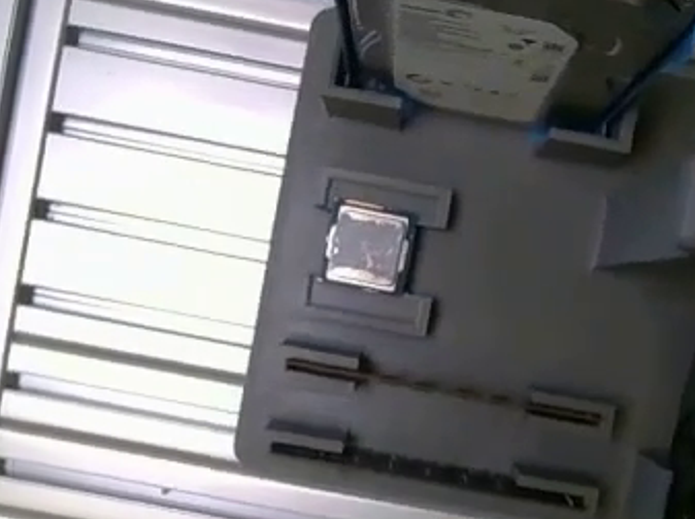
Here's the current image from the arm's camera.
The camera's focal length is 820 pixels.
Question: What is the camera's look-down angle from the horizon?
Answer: 86°

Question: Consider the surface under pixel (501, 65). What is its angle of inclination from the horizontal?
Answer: 87°

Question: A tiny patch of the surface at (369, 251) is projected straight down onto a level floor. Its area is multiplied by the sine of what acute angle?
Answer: 88°

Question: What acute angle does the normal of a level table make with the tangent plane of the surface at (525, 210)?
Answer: 90°

